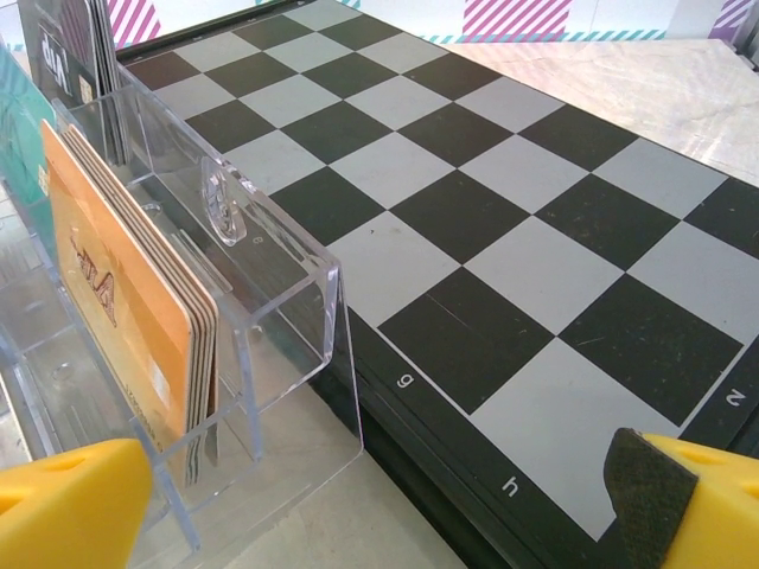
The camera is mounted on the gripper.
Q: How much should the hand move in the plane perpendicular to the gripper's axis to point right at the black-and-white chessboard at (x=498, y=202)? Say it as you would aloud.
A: Right five centimetres, up two centimetres
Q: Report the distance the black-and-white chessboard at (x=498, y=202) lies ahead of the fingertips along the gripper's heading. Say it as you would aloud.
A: Eleven centimetres
